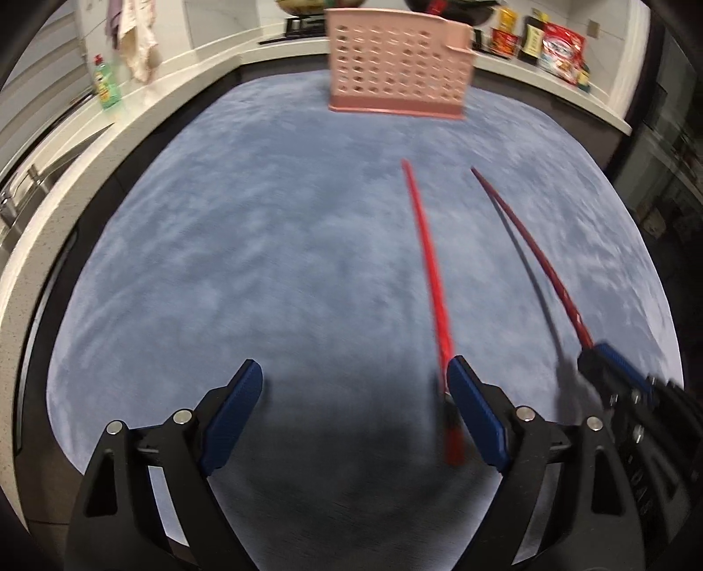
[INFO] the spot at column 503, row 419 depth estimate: 0.067 metres.
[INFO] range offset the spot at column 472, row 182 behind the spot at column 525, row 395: 0.094 metres.
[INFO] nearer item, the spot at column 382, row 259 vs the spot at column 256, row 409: The spot at column 256, row 409.
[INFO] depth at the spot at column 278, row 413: 0.126 metres.
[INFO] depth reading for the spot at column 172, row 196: 0.215 metres.
